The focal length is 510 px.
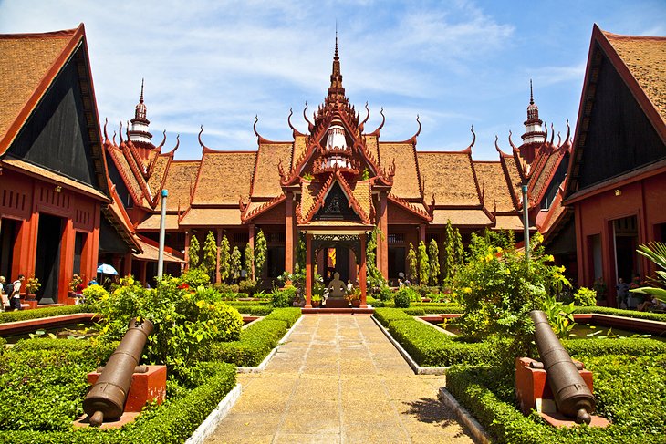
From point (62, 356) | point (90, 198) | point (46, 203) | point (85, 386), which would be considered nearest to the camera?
point (85, 386)

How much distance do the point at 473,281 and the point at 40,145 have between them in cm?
1464

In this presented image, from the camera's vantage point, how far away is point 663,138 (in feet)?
43.9

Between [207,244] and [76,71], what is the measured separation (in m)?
11.1

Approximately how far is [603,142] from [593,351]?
12.1 m

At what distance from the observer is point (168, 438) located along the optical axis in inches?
147

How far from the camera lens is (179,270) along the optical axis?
3053 cm

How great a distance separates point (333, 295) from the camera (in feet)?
63.0

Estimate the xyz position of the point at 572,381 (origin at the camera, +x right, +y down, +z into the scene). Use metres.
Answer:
(1.96, 1.31, 4.17)

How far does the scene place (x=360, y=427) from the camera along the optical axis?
16.2ft

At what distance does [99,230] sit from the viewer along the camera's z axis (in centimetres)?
1988

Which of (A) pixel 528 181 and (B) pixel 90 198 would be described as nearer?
(B) pixel 90 198

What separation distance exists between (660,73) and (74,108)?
62.6 feet

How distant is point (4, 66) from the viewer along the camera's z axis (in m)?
16.0

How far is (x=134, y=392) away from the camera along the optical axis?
14.5 feet

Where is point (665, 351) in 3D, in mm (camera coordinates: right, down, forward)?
(5019, 1955, 7676)

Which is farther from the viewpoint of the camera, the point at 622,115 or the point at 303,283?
the point at 303,283

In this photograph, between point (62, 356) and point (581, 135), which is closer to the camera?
point (62, 356)

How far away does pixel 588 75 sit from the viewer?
17984 mm

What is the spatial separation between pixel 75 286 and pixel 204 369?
13.8 metres

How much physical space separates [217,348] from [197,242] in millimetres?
19864

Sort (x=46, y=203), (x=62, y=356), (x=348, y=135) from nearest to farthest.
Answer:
(x=62, y=356) < (x=46, y=203) < (x=348, y=135)

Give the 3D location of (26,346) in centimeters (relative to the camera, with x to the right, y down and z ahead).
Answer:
(-470, 192, 780)
